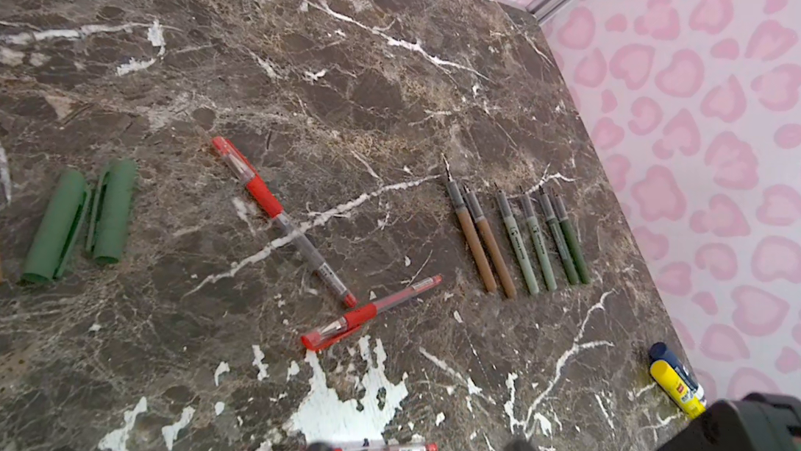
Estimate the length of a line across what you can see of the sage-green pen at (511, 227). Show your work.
Real size ~ 11.3 cm
Edges: (499, 192), (535, 294)
Apparent size = sqrt((535 - 499)**2 + (294 - 192)**2) = 108 px
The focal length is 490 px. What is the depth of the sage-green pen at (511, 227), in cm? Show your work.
Depth = focal length * real size / apparent size = 490 * 11.3 / 108 = 51.3 cm
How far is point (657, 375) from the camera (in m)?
0.65
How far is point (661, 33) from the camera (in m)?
0.81
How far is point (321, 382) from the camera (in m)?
0.33
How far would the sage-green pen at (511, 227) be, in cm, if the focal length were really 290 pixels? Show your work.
Depth = focal length * real size / apparent size = 290 * 11.3 / 108 = 30.3 cm
